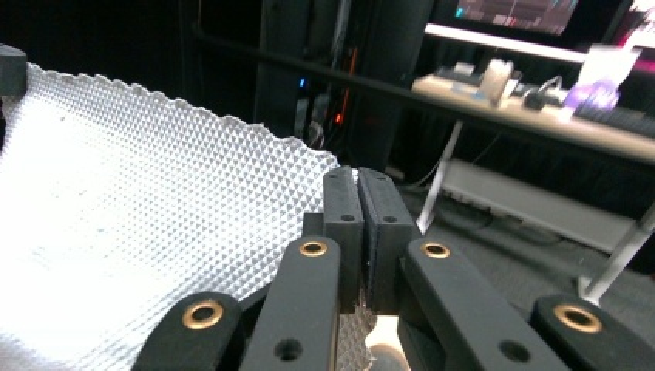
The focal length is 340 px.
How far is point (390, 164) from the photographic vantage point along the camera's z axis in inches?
81.34

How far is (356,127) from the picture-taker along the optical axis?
77.84 inches

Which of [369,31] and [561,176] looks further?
[369,31]

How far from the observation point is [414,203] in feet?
6.107

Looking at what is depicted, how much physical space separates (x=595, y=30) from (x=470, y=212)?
3.306 feet

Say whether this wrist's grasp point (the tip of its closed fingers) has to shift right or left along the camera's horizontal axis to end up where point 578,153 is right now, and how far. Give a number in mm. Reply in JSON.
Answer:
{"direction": "right", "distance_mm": 586}

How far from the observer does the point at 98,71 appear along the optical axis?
115.7 centimetres

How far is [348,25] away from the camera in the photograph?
6.065ft

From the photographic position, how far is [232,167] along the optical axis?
14.5 cm

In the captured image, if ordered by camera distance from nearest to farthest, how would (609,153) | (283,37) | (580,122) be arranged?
(609,153) → (580,122) → (283,37)

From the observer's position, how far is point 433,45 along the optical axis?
5.657 feet

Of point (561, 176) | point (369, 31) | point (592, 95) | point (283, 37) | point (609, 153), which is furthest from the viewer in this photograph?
point (369, 31)

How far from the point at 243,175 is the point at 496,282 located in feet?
5.079

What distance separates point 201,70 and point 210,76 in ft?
0.173

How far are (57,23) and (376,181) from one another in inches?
52.33

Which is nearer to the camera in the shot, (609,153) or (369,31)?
(609,153)

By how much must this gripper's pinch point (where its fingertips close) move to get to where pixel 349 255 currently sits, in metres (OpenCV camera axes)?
(-0.003, 0.010, -0.033)

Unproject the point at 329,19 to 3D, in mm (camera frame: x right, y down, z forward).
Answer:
(15, -895, 1805)

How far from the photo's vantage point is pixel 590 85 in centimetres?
108.7

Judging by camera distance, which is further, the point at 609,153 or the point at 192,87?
the point at 192,87

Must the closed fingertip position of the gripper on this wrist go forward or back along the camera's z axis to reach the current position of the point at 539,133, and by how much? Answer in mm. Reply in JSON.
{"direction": "forward", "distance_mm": 703}

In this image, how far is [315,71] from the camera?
103.2cm

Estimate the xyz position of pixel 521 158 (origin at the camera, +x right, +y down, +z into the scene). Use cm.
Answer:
(98.5, -13.5, 169.3)

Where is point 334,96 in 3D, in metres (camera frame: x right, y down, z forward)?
(0.044, -0.518, 1.967)

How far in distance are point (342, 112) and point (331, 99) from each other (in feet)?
0.357

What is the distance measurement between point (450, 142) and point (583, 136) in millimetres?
619

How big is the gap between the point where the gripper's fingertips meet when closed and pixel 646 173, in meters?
0.929
